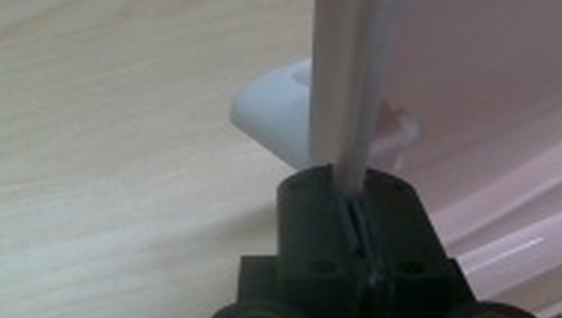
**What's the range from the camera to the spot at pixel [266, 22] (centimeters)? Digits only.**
34.4

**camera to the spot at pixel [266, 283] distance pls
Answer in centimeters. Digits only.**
8.7

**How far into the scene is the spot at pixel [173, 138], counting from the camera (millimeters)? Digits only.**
323

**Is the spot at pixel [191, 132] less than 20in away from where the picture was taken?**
Yes

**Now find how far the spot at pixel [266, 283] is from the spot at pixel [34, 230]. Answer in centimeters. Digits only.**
24.5

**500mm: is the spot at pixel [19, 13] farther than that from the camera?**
No

